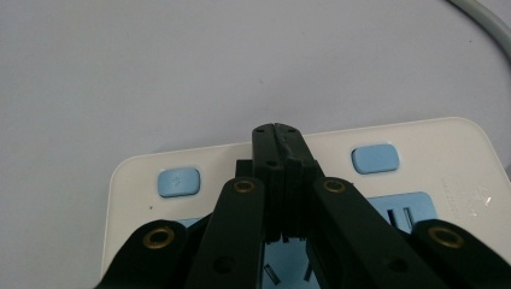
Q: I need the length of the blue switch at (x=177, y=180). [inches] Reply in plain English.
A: The physical length of the blue switch at (x=177, y=180) comes to roughly 0.7 inches.
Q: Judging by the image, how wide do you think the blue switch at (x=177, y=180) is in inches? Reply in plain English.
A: From the image, the width of the blue switch at (x=177, y=180) is estimated at 0.5 inches.
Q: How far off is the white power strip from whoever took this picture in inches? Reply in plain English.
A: Looking through the camera, the white power strip is about 4.2 inches away.
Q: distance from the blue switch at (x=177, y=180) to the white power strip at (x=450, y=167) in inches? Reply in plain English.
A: The estimated distance from the white power strip at (x=450, y=167) to the blue switch at (x=177, y=180) is 4.5 inches.
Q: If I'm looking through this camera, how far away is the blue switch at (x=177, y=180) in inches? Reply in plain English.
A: The blue switch at (x=177, y=180) sits 4.4 inches from the camera.
